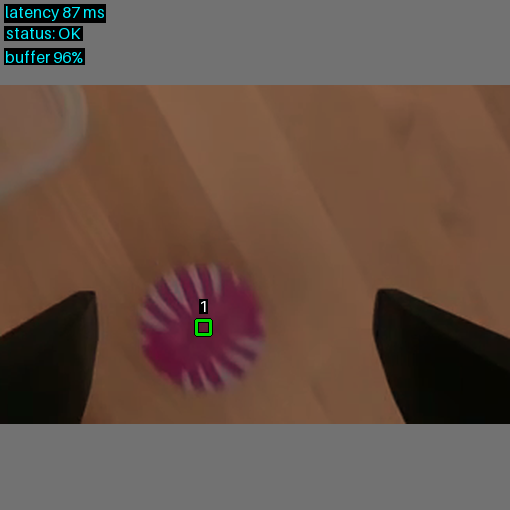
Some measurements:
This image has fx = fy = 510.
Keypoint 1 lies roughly 4.2 inches from the fingertips.
